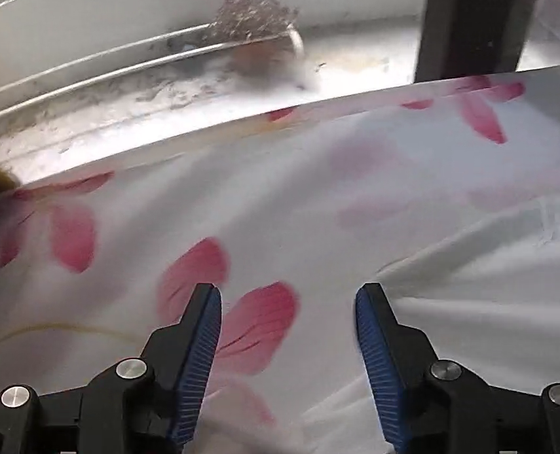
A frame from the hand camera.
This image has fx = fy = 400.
The distance separating the surface at (x=133, y=29) and the surface at (x=87, y=13) is roughly 201 millimeters.
The distance separating the surface at (x=71, y=331) and the surface at (x=135, y=173) is roughly 92 millimeters.
The distance separating the surface at (x=513, y=297) and the surface at (x=85, y=394) is roughly 167 millimeters.
The photo places the surface at (x=104, y=431) at a depth of 66 millimeters.
The estimated depth of the surface at (x=71, y=331) from the camera is 157 millimeters.
